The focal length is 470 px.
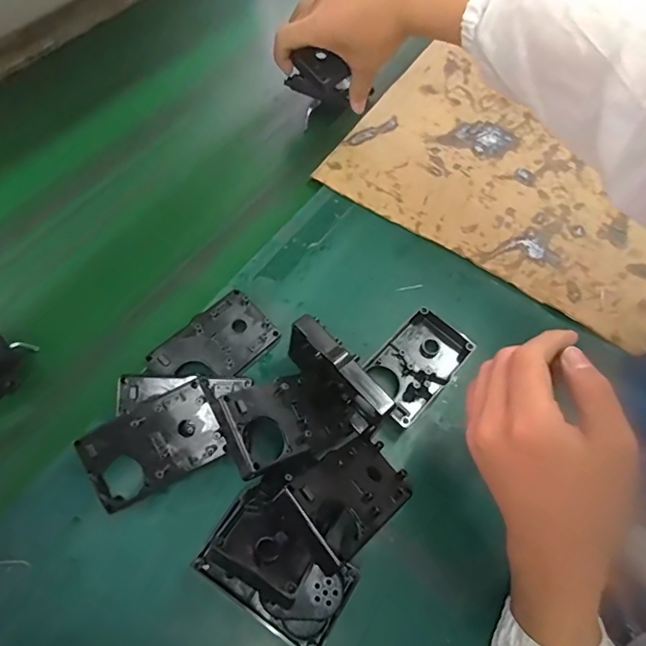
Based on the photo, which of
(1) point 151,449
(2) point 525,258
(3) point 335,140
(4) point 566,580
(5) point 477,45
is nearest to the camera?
(4) point 566,580

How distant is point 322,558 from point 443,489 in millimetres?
135

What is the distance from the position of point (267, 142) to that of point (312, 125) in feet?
0.188

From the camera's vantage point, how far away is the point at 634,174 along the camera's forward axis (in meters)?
0.350

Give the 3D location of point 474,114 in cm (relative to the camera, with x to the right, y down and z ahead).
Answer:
(18.6, -25.6, 58.2)

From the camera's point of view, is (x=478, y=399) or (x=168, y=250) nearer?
(x=478, y=399)

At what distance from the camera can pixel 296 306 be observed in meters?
0.445

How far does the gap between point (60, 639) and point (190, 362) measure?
19.7 centimetres

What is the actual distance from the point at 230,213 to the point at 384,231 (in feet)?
0.583

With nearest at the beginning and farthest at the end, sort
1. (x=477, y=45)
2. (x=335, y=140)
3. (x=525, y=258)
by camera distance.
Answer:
(x=477, y=45), (x=525, y=258), (x=335, y=140)

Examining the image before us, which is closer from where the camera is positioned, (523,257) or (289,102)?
(523,257)

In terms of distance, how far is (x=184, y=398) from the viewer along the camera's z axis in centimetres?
34.0

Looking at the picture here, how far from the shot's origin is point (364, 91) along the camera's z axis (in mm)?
513

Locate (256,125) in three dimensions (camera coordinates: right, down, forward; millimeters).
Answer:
(-80, -238, 571)

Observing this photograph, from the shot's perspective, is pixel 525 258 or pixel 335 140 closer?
pixel 525 258

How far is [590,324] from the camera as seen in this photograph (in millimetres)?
460

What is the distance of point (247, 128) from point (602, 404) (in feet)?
1.577

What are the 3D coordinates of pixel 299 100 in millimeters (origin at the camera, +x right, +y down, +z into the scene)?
(-28, -270, 574)

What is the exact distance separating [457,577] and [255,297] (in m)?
0.283

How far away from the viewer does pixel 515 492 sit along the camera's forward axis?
0.286 meters

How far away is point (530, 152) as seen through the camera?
561 millimetres

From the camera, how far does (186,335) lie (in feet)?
1.296

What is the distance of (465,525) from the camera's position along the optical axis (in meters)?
0.371
